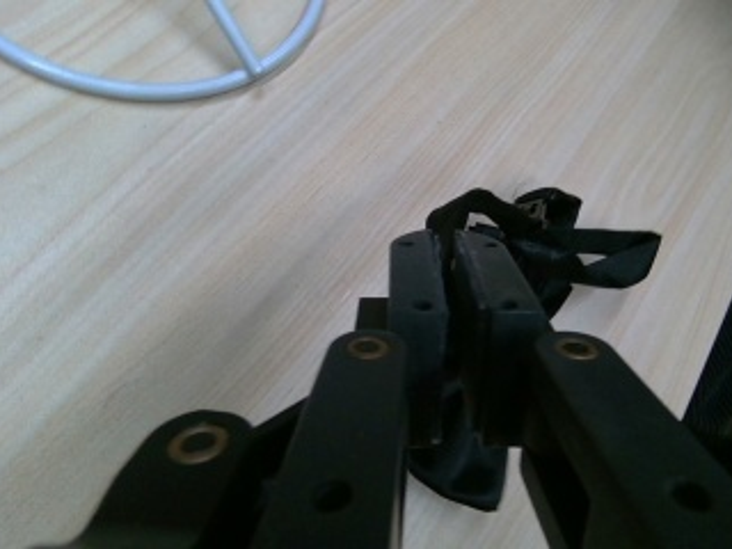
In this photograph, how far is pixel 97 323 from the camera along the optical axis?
157 millimetres

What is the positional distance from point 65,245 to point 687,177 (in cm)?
27.2

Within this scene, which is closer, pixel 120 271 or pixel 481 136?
pixel 120 271

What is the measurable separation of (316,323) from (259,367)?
0.024m

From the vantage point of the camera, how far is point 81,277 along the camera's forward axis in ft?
0.522

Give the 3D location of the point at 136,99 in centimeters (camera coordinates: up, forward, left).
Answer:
(6.0, 17.6, 7.8)

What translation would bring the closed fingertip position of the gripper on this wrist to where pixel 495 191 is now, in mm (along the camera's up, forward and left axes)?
(37, 97, -35)

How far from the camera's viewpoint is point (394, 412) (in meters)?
0.062

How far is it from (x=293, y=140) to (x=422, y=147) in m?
0.052

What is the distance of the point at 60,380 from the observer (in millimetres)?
151

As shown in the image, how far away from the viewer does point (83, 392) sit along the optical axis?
0.152 metres

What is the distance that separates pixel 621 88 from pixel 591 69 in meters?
0.019

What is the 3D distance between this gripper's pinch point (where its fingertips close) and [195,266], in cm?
9.5

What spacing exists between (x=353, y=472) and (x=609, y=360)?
0.134 feet

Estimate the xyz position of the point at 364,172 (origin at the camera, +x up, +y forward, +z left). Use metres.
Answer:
(0.039, 0.193, 0.000)

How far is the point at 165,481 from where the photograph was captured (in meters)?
0.057

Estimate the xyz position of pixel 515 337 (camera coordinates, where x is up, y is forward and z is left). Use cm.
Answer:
(-1.1, 8.1, -2.5)

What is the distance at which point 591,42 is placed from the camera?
24.6 centimetres

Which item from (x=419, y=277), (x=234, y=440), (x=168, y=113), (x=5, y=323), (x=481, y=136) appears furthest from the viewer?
(x=481, y=136)

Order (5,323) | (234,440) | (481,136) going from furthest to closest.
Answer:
(481,136)
(5,323)
(234,440)

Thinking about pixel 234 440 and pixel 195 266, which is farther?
pixel 195 266

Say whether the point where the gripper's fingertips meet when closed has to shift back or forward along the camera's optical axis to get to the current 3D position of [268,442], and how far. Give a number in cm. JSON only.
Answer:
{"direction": "back", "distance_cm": 4.2}

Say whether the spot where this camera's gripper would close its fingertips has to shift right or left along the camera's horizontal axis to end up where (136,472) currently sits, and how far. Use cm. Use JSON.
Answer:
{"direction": "left", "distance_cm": 4.6}

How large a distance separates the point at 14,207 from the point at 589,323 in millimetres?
209

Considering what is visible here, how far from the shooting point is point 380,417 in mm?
61

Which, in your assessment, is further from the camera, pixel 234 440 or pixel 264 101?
pixel 264 101

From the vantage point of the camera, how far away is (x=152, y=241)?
16.7 cm
